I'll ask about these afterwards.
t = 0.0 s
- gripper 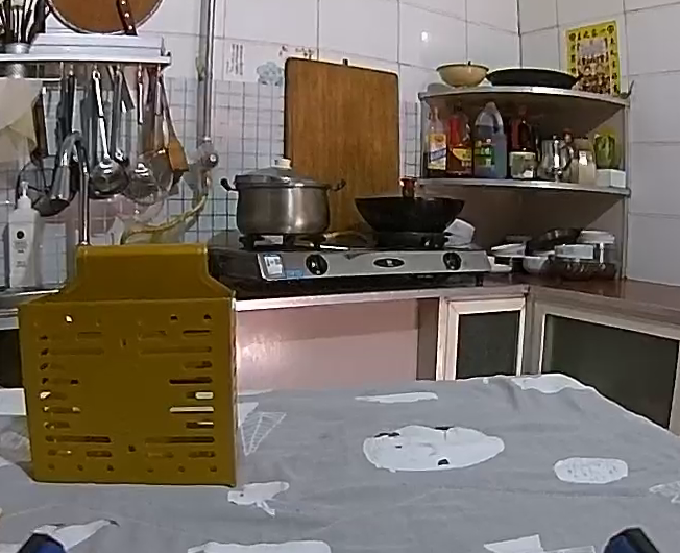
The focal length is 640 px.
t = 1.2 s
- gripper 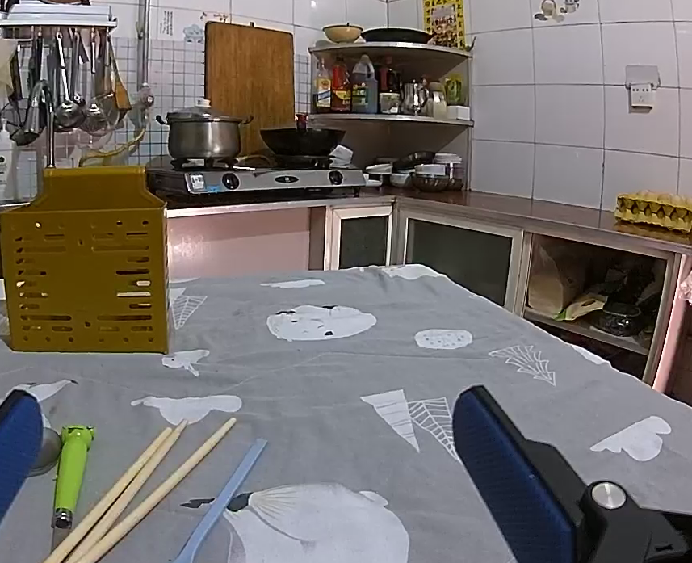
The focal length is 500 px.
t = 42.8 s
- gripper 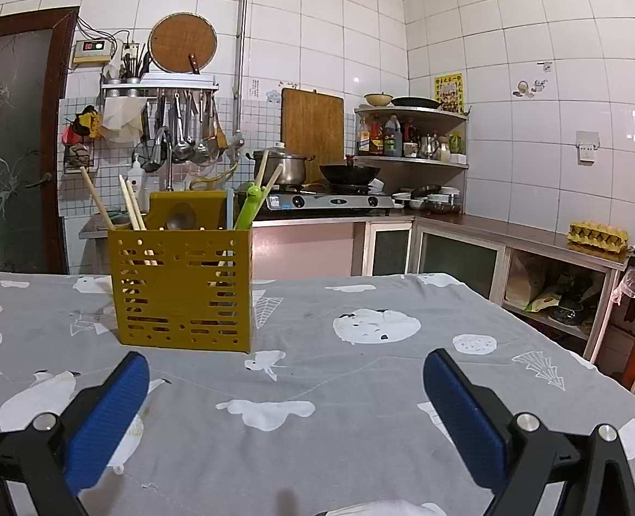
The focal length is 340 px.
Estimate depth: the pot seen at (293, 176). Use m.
About 1.48 m.
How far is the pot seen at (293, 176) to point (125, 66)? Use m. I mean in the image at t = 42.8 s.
About 1.02 m.
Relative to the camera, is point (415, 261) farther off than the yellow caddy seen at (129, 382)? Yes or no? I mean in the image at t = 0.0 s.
Yes.
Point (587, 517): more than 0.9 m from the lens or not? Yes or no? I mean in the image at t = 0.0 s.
No.
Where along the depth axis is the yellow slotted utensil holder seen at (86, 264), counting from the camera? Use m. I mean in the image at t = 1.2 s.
About 0.39 m.
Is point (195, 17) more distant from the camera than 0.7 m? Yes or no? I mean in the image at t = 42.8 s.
Yes.
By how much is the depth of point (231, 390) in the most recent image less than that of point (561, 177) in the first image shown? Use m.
1.82 m.
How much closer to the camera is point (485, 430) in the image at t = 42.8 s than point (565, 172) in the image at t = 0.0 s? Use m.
2.02 m.
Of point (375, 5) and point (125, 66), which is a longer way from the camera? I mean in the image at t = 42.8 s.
Point (375, 5).
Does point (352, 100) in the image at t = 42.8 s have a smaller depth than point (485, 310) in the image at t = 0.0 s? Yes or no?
No.
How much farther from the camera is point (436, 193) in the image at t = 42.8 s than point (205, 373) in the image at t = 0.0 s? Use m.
1.67 m.
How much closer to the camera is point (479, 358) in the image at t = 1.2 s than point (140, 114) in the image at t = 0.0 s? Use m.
1.29 m.
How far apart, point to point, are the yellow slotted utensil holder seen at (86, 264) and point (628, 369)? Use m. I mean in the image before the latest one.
About 1.52 m.
